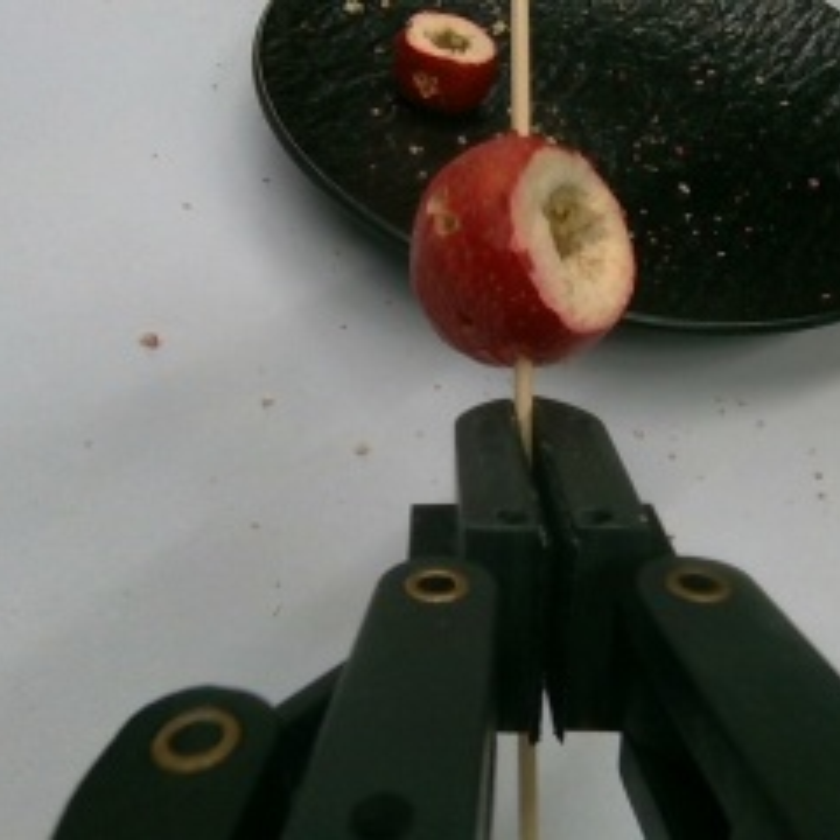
> Which one is closer up, the black plate seen at (757, 124) or the red cored fruit seen at (519, 253)?
red cored fruit
> Could a parallel gripper set to 1 cm close around the red cored fruit seen at (519, 253)?
No
> Distance from the black plate seen at (757, 124) to the red cored fruit seen at (519, 253), in cm? Roughly is fine. Number only.
20
